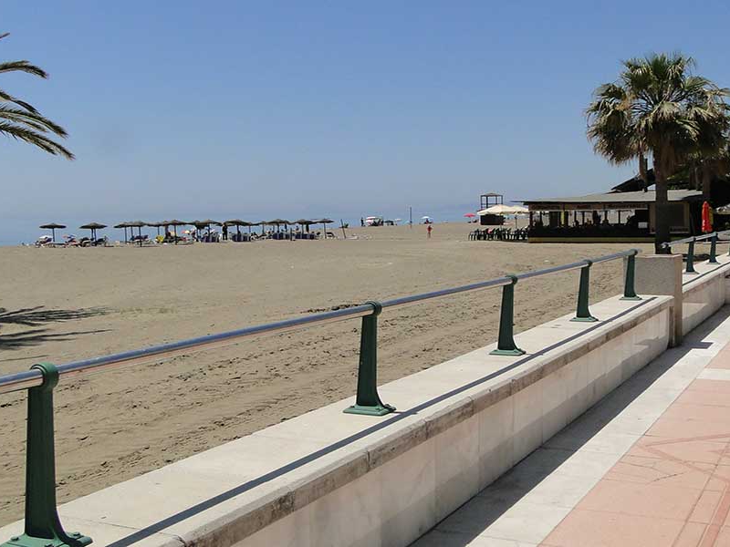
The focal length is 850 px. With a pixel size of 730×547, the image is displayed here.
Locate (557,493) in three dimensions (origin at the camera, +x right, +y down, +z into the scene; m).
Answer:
(1.17, 1.34, 5.11)

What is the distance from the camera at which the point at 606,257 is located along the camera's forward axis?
8567 millimetres

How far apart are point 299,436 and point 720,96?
98.4ft

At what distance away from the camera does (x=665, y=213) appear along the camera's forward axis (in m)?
29.9

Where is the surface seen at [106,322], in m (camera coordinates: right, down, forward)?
(-5.68, 1.08, 19.03)

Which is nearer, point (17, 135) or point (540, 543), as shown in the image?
point (540, 543)

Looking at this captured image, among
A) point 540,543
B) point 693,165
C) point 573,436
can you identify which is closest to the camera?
point 540,543

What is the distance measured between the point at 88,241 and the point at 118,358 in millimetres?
76008

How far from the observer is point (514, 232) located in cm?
5111

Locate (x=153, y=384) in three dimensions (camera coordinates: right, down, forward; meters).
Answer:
(-2.69, 1.41, 11.00)

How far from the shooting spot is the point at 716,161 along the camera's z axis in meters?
49.6

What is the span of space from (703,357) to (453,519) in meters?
5.50

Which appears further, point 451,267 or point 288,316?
point 451,267

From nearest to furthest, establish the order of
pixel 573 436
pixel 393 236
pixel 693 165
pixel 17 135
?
pixel 573 436 → pixel 17 135 → pixel 693 165 → pixel 393 236

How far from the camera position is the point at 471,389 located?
5.10 meters

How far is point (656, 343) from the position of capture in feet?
30.2

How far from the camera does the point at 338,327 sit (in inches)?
605

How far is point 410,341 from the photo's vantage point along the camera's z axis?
44.9ft

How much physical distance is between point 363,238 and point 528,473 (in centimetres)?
6271

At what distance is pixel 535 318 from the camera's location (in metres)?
15.2

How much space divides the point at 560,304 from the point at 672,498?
12.3 m

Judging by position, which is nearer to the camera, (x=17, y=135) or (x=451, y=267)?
(x=17, y=135)

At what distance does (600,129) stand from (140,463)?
26536 millimetres
